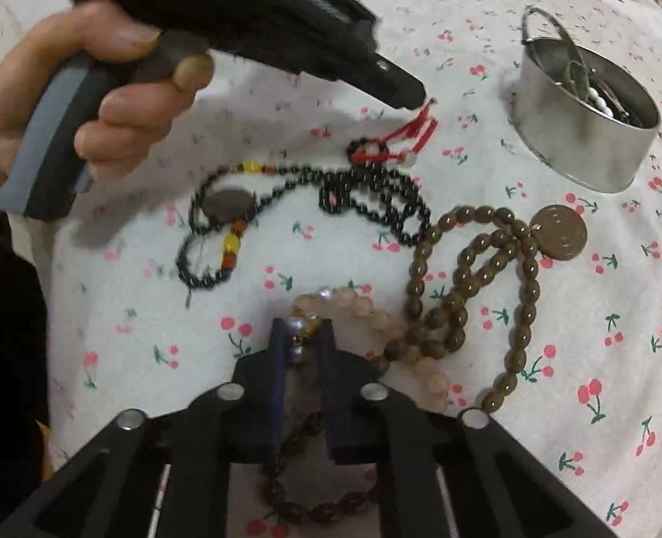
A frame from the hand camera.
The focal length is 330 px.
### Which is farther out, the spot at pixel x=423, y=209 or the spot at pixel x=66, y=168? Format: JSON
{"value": "spot at pixel x=423, y=209"}

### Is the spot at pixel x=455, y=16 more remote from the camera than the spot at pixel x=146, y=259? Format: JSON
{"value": true}

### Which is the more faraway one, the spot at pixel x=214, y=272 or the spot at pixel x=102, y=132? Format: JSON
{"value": "spot at pixel x=214, y=272"}

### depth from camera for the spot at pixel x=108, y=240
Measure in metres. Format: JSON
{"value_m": 0.155}

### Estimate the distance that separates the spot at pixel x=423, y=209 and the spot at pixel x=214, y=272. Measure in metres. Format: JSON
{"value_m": 0.103}

